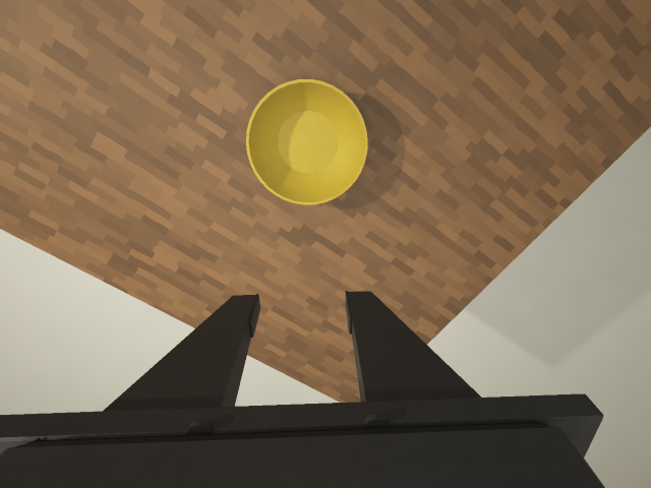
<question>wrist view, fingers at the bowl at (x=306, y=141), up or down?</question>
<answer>Up.</answer>
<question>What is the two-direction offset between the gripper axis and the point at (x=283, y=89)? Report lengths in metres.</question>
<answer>0.029 m left, 0.067 m up.</answer>
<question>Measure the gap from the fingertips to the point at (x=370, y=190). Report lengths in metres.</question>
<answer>Approximately 0.328 m.</answer>
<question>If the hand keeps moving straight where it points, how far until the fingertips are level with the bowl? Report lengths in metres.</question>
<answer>Approximately 0.313 m.</answer>
